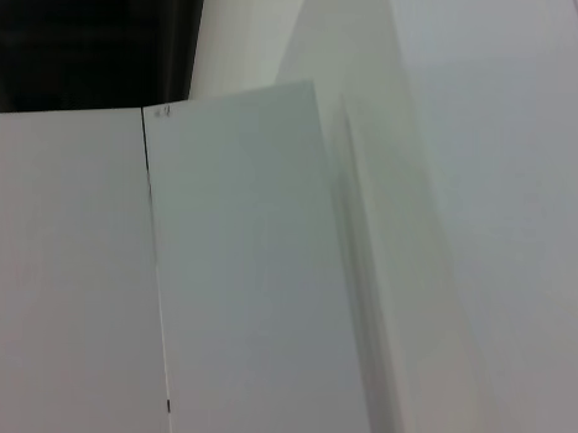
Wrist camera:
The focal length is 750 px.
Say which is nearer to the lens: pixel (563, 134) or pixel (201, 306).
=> pixel (563, 134)
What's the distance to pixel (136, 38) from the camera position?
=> 15.6 feet
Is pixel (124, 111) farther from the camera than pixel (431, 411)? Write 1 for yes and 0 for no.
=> 1
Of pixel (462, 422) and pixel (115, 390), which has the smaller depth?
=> pixel (462, 422)
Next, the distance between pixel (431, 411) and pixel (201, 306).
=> 1.6 feet
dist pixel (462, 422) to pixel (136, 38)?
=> 13.7 feet
